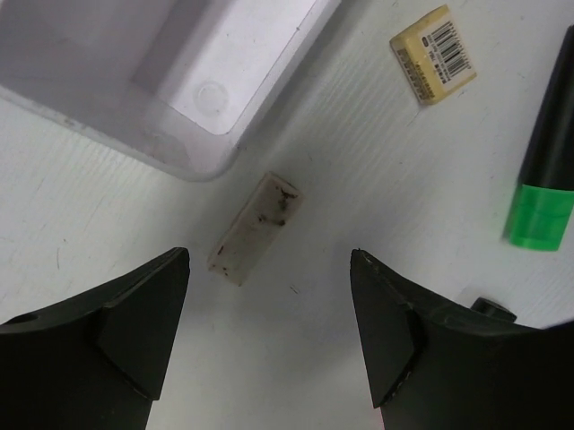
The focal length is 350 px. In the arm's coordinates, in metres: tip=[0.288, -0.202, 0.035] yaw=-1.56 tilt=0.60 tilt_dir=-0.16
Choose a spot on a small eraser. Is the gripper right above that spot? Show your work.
Small eraser: pixel (273, 203)
Spot straight below the gripper: (265, 245)
Offset right in the image: about 0.004 m
Offset up in the image: about 0.020 m
Image right, in the arm's axes = (cos(yaw), sin(yaw)) = (cos(-1.56), sin(-1.56)) = (0.011, -1.000)
Image up, in the arm's axes = (-sin(yaw), cos(yaw)) = (1.000, 0.011)
Move = offset right * image right + offset up * image up = 0.004 * (0.011, -1.000) + 0.020 * (1.000, 0.011) = (0.020, -0.004) m
Goal = tip + move = (0.288, -0.202) + (0.020, -0.004) = (0.308, -0.206) m
Distance to move = sqrt(0.020^2 + (-0.004)^2) = 0.02040 m
Lined up (within 0.02 m)? 0.02040 >= 0.02, so no
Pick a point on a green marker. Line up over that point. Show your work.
Green marker: pixel (543, 208)
Spot straight below the gripper: (265, 245)
Offset right in the image: about 0.133 m
Offset up in the image: about 0.016 m
Image right, in the arm's axes = (cos(yaw), sin(yaw)) = (cos(-1.56), sin(-1.56)) = (0.011, -1.000)
Image up, in the arm's axes = (-sin(yaw), cos(yaw)) = (1.000, 0.011)
Move = offset right * image right + offset up * image up = 0.133 * (0.011, -1.000) + 0.016 * (1.000, 0.011) = (0.017, -0.133) m
Goal = tip + move = (0.288, -0.202) + (0.017, -0.133) = (0.305, -0.335) m
Distance to move = sqrt(0.017^2 + (-0.133)^2) = 0.134 m
Lined up already (within 0.02 m)? 0.134 >= 0.02, so no
